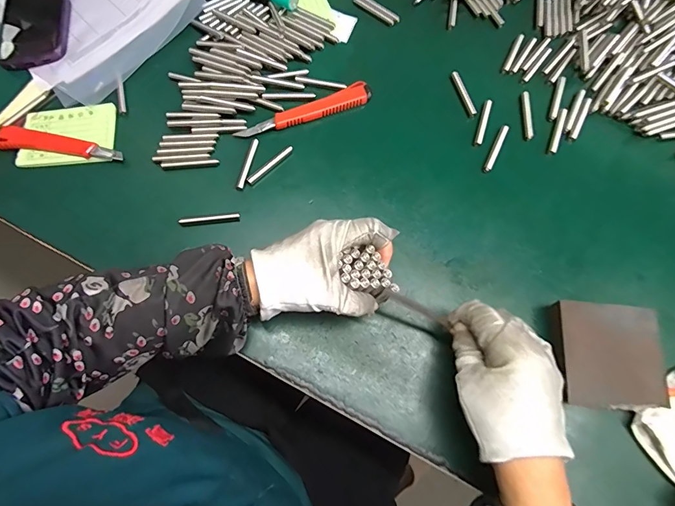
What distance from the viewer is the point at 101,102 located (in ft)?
1.321

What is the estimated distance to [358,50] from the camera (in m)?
0.453

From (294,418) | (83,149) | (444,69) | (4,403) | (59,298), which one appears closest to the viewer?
(4,403)

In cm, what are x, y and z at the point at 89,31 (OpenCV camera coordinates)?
(-29.7, -26.6, 43.8)

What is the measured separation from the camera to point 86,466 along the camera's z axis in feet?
0.694

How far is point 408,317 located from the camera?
362 mm

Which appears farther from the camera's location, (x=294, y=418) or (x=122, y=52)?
(x=294, y=418)

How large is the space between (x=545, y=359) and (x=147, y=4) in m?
0.542

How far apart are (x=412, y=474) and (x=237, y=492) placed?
788mm

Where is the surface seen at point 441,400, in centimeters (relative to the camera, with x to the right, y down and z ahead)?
(8.6, 12.2, 34.4)

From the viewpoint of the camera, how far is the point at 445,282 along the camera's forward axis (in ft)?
1.230

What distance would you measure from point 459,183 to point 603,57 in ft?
0.778

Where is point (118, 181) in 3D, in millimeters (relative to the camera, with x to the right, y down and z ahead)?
(-231, -75, 396)

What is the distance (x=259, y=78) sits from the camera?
0.423 m

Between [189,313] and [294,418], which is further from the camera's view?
[294,418]

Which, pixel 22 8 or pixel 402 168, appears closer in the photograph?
pixel 402 168

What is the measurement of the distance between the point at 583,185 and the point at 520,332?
20.6 cm

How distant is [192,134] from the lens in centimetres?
40.2

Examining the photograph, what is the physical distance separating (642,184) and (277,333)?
15.59 inches

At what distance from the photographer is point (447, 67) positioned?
449 millimetres

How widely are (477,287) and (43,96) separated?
50.4cm

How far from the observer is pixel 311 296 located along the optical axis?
304mm

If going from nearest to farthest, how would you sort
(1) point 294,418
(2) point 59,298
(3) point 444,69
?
(2) point 59,298, (3) point 444,69, (1) point 294,418
